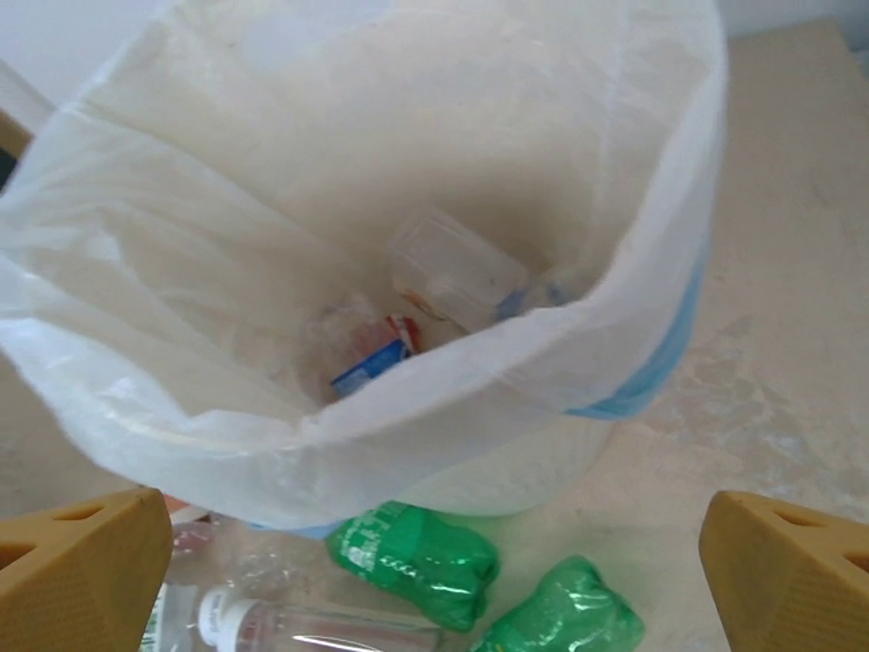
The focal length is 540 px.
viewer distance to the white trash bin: 12 inches
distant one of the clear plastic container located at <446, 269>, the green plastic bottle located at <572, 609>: the clear plastic container
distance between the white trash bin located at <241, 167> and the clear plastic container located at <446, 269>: 6 inches
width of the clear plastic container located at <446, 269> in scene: 3 inches
